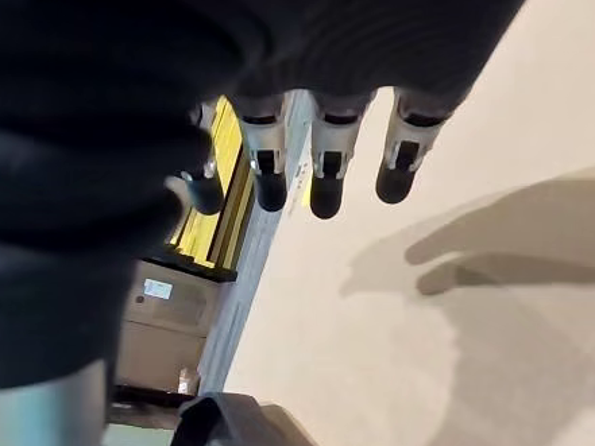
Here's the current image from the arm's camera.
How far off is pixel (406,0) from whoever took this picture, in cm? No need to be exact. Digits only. 8
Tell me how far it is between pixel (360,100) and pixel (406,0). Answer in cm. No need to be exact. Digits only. 4
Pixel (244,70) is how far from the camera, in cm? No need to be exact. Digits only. 8
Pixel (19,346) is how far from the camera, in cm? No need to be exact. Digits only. 8
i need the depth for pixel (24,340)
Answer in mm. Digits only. 85
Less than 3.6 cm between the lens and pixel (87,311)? No.
